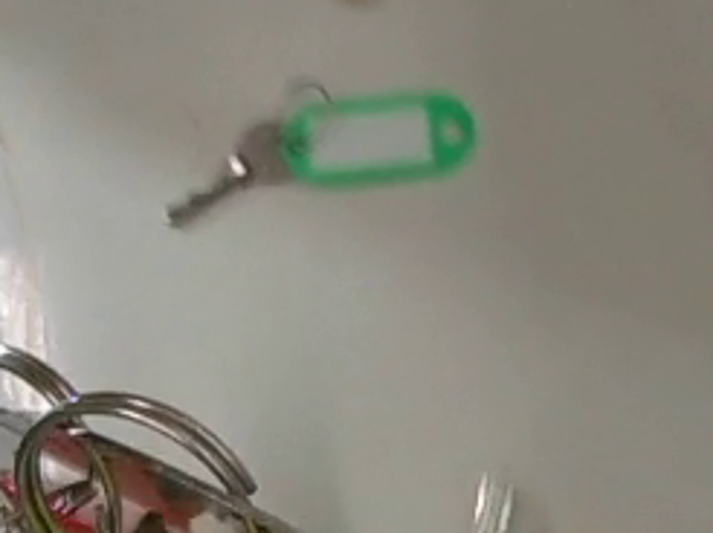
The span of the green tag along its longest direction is 4.9 centimeters.
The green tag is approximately 2.3 centimeters in width.
